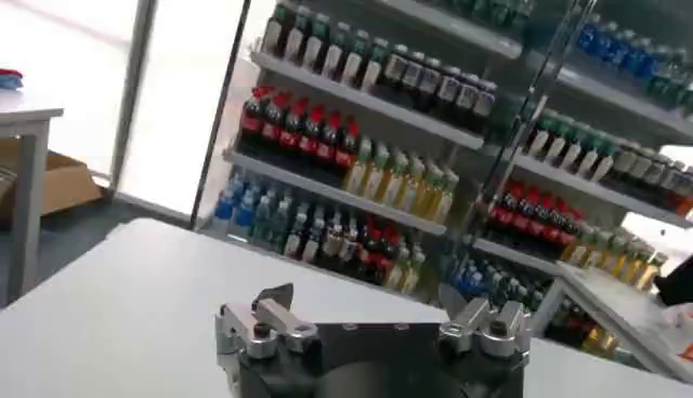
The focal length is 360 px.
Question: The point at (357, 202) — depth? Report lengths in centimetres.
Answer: 134.6 cm

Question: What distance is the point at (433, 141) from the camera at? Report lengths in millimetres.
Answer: 1616 mm

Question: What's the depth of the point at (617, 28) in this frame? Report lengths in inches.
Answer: 51.1 in

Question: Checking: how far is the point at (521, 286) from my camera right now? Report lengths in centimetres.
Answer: 153.8 cm

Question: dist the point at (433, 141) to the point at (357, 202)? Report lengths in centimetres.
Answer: 52.4 cm

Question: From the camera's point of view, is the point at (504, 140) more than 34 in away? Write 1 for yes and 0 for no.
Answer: 1

